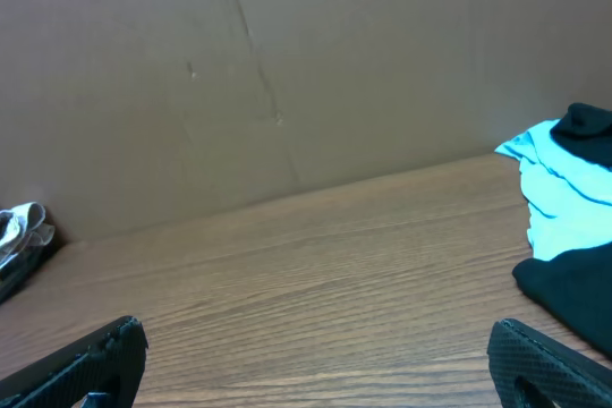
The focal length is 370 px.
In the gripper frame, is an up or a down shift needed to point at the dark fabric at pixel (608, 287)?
Move down.
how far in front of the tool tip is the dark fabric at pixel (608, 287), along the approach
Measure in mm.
Roughly 166 mm ahead of the tips.
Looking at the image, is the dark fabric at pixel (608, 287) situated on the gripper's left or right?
Right for the dark fabric at pixel (608, 287).
